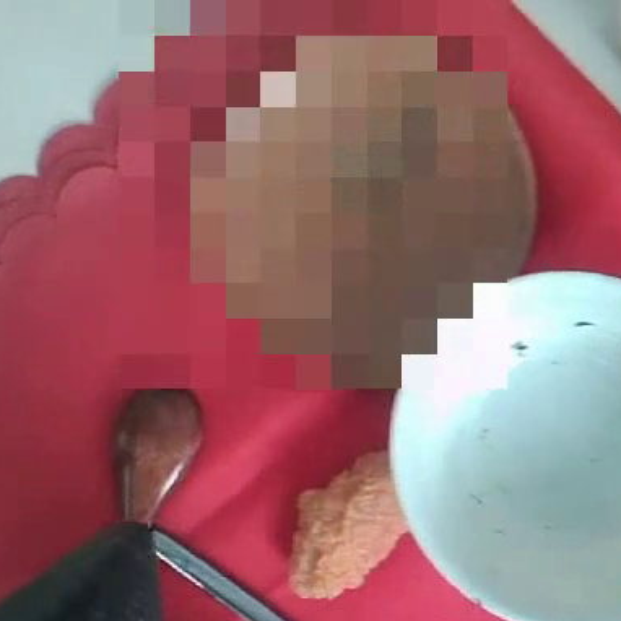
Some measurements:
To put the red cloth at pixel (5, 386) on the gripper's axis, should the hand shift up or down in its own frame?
down
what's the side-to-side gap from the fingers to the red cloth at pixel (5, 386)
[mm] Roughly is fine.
left: 185 millimetres
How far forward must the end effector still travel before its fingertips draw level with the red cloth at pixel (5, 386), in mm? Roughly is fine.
251 millimetres
